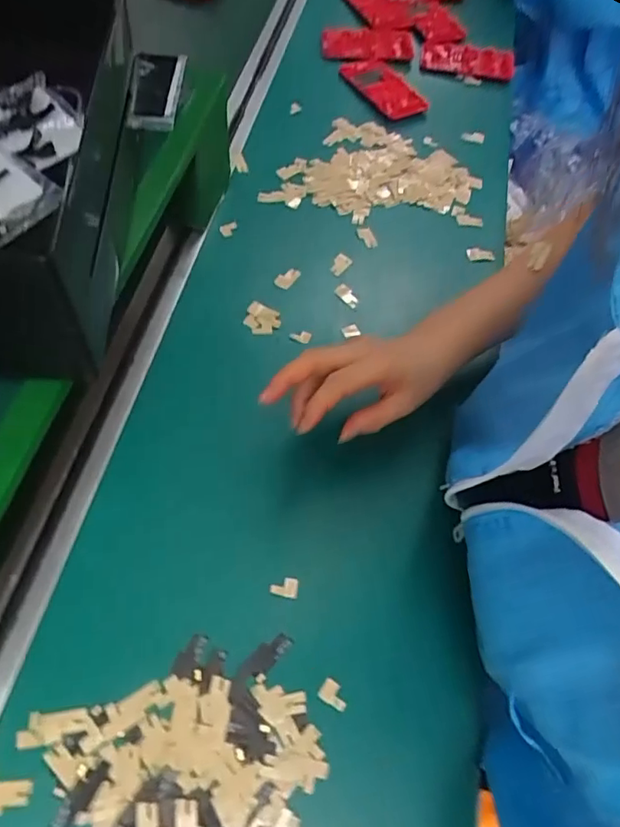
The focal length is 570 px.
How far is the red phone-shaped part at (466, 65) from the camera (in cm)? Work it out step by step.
Endpoints: (420, 54), (514, 68)
Actual size ≈ 12.7 cm
Size in the image = √((514 - 420)² + (68 - 54)²) = 95 px
Depth = focal length · actual size / size in the image = 570 · 12.7 / 95 = 76.2 cm
